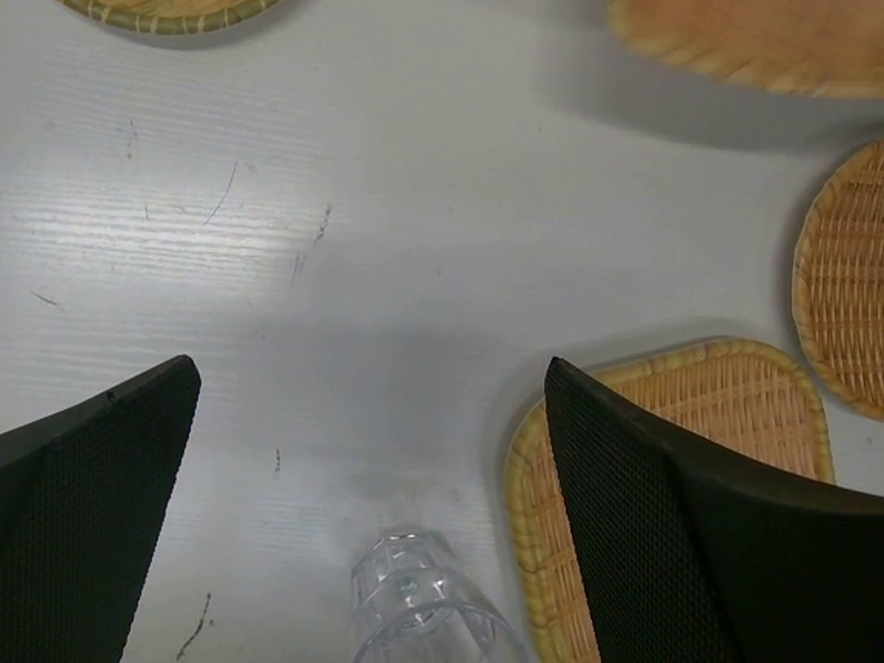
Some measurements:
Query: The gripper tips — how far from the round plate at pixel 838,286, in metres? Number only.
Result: 0.342
